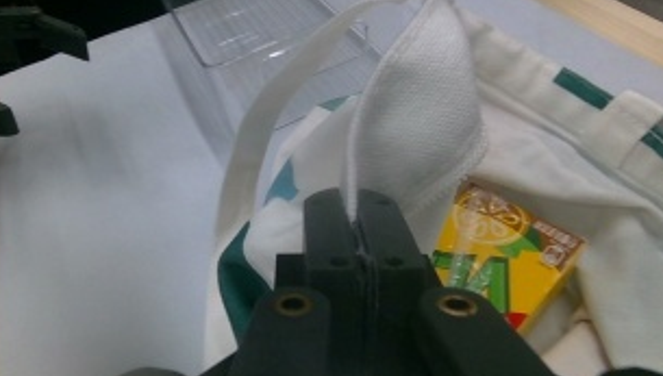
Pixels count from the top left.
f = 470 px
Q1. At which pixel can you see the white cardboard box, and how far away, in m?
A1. white cardboard box not found

Q2. I'd like the distance from the camera to point x=529, y=24. [m] Round it.
A2. 0.42 m

